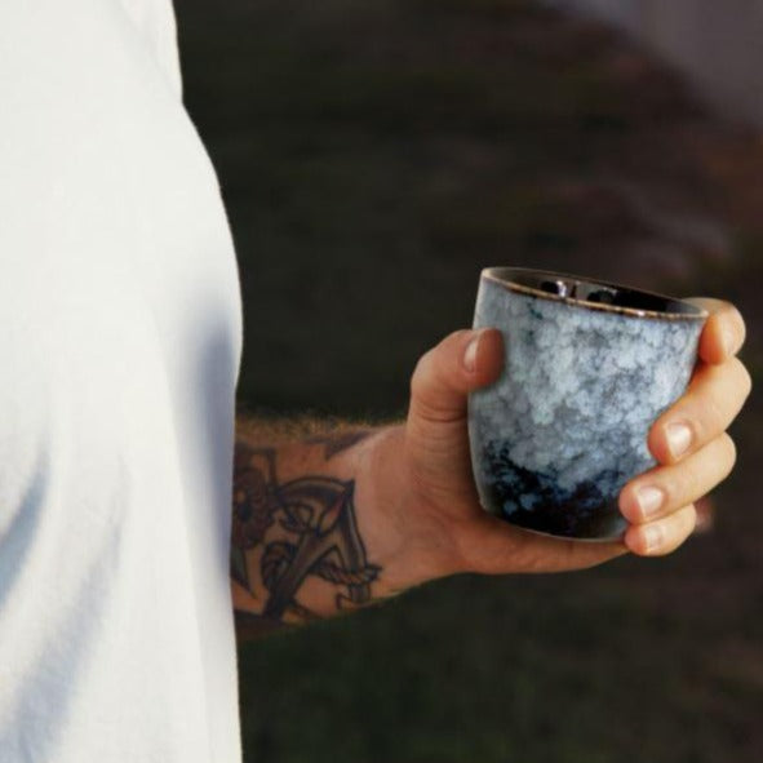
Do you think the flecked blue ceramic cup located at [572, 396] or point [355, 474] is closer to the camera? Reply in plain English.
Of the flecked blue ceramic cup located at [572, 396] and point [355, 474], nearest the camera position is the flecked blue ceramic cup located at [572, 396].
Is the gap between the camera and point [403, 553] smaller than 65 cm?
No
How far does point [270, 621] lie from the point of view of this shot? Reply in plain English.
In this image, the depth of point [270, 621] is roughly 103.9 cm.
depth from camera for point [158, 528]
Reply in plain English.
The depth of point [158, 528] is 81.2 cm.
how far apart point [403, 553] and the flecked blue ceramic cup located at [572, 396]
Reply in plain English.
The 3D distance between point [403, 553] and the flecked blue ceramic cup located at [572, 396] comes to 22.9 cm.
